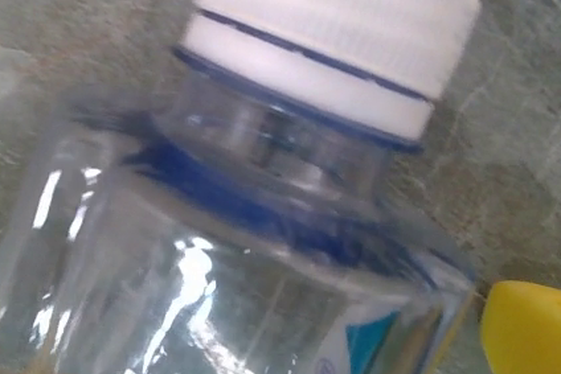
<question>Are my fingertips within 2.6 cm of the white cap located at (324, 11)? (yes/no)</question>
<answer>No</answer>
